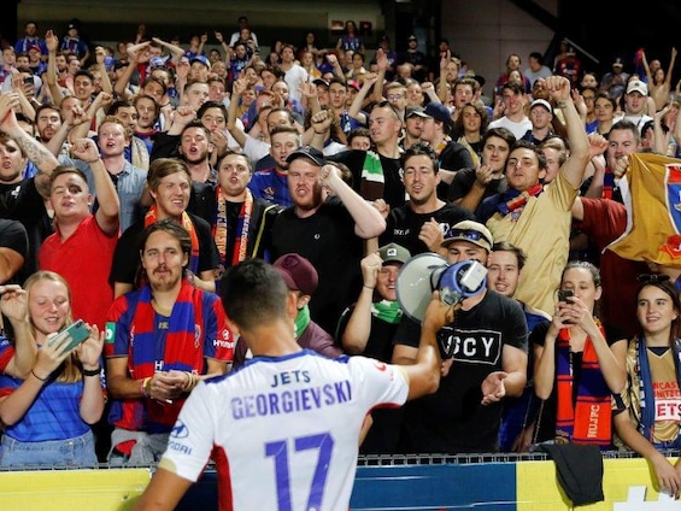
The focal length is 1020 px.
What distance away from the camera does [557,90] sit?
7035 mm

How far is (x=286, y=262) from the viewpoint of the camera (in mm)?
5719

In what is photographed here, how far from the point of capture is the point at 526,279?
270 inches

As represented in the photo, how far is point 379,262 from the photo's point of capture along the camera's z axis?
19.3ft

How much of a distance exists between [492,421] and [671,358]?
1.04m

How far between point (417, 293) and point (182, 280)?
212 cm

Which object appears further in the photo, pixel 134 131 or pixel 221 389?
pixel 134 131

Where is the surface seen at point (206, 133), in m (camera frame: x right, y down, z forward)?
(-1.02, -0.94, 7.91)

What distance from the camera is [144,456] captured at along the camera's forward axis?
5.40 m

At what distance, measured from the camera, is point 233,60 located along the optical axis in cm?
1827

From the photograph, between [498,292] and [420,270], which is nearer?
[420,270]

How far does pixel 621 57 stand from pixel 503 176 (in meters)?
16.7

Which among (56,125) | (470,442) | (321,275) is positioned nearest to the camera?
(470,442)

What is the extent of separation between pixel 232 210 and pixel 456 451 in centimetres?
261

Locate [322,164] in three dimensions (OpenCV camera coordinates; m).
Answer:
(-0.12, -0.62, 7.01)

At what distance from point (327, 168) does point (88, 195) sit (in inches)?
61.3

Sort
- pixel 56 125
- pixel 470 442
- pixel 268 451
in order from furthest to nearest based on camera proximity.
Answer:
pixel 56 125 > pixel 470 442 > pixel 268 451

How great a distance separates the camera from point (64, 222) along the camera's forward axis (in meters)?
6.48

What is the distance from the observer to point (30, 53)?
16.7m

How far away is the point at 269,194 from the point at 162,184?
193 cm

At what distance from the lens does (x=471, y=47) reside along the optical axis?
86.0 ft

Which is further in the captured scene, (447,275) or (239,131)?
(239,131)

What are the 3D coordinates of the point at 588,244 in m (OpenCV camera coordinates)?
(1.97, -0.09, 7.99)
